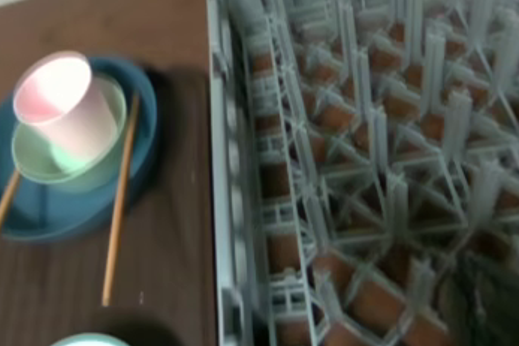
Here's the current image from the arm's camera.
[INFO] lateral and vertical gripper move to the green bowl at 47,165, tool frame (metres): 0.153 to the left and 0.169 down
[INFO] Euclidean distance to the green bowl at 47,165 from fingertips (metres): 0.410
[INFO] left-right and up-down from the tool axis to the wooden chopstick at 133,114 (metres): 0.066 to the left and 0.119 down
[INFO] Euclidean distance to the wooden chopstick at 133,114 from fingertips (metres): 0.376
